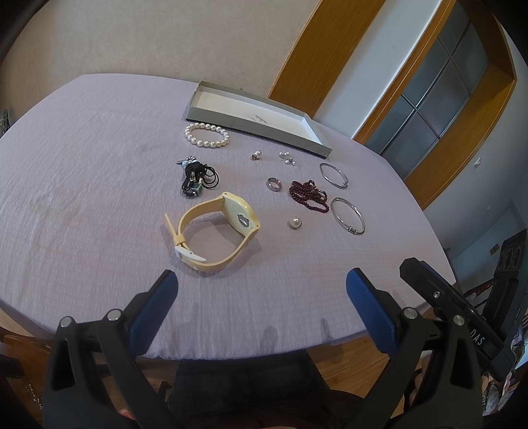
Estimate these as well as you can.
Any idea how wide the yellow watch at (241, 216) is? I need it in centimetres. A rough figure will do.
about 7 centimetres
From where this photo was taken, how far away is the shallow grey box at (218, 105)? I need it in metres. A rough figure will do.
about 0.39 metres
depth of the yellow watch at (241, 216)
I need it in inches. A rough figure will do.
about 7 inches
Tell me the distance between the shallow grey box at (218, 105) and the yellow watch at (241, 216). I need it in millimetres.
about 325 millimetres
